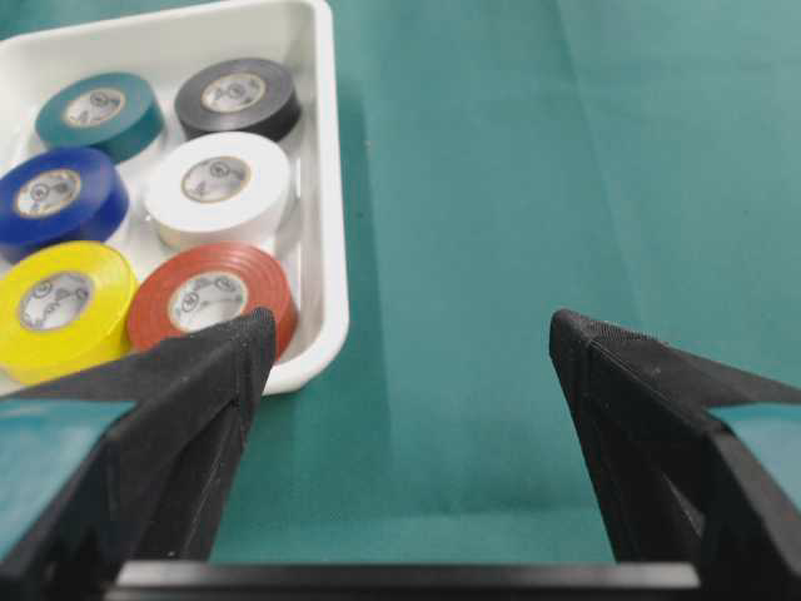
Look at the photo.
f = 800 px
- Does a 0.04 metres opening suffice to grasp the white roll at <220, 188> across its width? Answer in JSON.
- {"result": false}
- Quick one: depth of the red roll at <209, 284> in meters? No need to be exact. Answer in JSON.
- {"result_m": 0.37}
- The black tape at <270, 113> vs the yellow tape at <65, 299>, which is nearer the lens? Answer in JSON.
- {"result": "yellow tape"}
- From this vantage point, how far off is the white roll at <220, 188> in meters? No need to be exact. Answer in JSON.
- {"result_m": 0.44}
